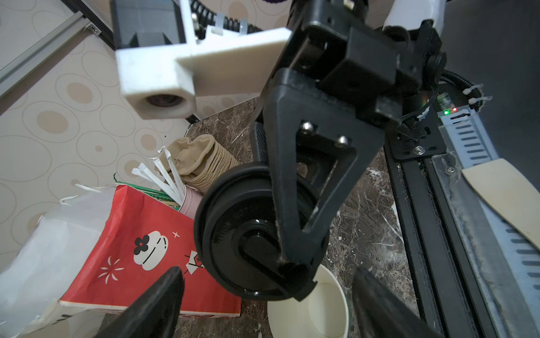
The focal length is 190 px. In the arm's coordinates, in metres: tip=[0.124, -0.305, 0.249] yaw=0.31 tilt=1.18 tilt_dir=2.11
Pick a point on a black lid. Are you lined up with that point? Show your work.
Black lid: pixel (251, 234)
Going straight down, the gripper lands at: (292, 284)
Error right in the picture ≈ -0.009 m
Error up in the picture ≈ 0.021 m
Picture right, in the arm's axes = (cos(yaw), sin(yaw)) = (cos(0.31), sin(0.31)) = (0.952, 0.305)
Picture up, in the arm's axes = (-sin(yaw), cos(yaw)) = (-0.305, 0.952)
Move = error right · picture right + error up · picture up = -0.009 · (0.952, 0.305) + 0.021 · (-0.305, 0.952) = (-0.015, 0.017) m
New position = tip + move = (0.124, -0.305) + (-0.015, 0.017) = (0.109, -0.288) m
Length of the move = √((-0.015)² + 0.017²) = 0.023 m
Lined up (within 0.02 m)? 0.023 ≥ 0.02, so no
